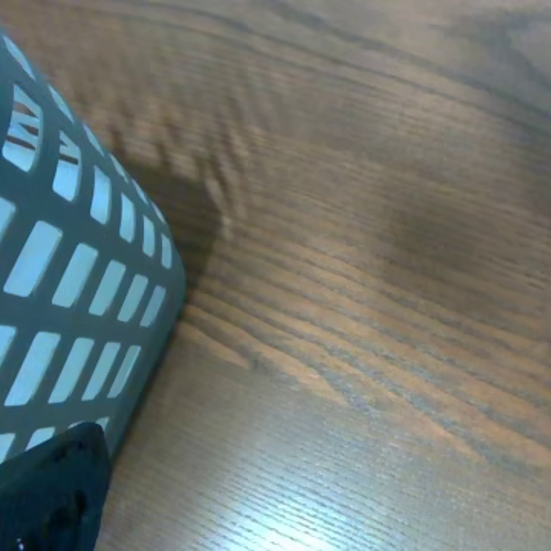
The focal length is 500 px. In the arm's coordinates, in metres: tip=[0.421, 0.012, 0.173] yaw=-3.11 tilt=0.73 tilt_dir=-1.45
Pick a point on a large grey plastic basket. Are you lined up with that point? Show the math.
Large grey plastic basket: pixel (20, 285)
Going straight down, the gripper lands at: (374, 427)
Gap right in the image: about -0.105 m
Gap up in the image: about 0.045 m
Image right, in the arm's axes = (cos(yaw), sin(yaw)) = (cos(-3.11), sin(-3.11)) = (-1.000, -0.032)
Image up, in the arm's axes = (-sin(yaw), cos(yaw)) = (0.032, -1.000)
Move = gap right * image right + gap up * image up = -0.105 * (-1.000, -0.032) + 0.045 * (0.032, -1.000) = (0.106, -0.042) m
Target = tip + move = (0.421, 0.012) + (0.106, -0.042) = (0.527, -0.030) m
Distance to move = sqrt(0.106^2 + (-0.042)^2) = 0.114 m
Lined up (within 0.02 m)? 0.114 >= 0.02, so no
